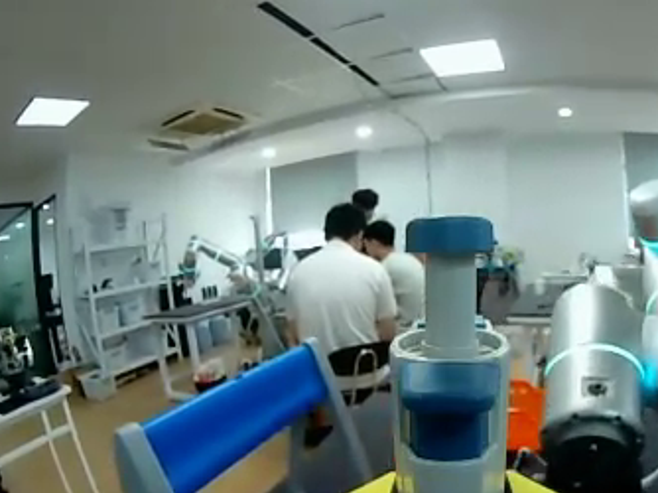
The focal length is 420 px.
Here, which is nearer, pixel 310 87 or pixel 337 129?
pixel 310 87

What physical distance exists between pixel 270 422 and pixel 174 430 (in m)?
0.122

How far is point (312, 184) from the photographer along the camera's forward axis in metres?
6.433

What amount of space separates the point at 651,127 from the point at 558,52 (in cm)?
244.7

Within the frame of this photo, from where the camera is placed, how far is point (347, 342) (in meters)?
1.775

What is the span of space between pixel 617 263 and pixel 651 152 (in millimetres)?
1623

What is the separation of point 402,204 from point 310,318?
4.227m

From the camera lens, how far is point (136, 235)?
15.717 ft

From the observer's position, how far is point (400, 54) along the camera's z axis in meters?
3.070

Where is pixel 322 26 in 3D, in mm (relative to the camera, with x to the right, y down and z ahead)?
(-142, -1490, 2583)

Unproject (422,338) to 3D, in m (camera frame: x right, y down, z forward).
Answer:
(0.021, 0.021, 0.093)

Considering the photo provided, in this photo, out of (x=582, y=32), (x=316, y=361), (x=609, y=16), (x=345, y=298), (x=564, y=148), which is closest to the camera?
(x=316, y=361)

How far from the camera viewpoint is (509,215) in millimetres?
5076

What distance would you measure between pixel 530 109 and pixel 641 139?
6.102ft

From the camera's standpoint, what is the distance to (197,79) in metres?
3.207

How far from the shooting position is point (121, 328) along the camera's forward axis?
4164 mm

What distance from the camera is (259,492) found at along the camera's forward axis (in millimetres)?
1835

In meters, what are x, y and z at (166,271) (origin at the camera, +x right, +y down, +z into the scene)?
(-2.034, 0.222, 4.926)

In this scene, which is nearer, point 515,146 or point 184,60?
point 184,60

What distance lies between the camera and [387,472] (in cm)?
63.2

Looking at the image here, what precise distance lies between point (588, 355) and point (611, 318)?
58mm

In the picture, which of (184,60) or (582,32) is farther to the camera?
(184,60)

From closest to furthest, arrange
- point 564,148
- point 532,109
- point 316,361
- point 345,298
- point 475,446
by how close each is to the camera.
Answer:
point 475,446
point 316,361
point 345,298
point 532,109
point 564,148
